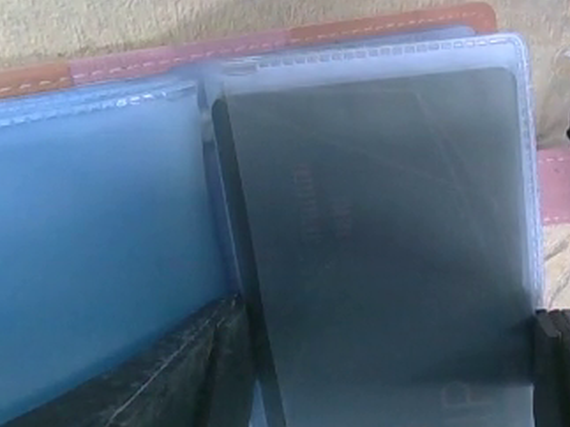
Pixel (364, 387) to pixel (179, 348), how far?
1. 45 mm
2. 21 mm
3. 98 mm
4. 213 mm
1
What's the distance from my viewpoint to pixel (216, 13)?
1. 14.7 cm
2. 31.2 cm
1
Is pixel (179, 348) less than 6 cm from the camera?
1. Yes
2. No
2
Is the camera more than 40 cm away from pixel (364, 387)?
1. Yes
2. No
2
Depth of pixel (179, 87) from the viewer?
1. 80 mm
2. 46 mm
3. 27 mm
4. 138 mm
4
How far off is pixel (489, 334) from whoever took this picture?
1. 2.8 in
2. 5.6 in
2
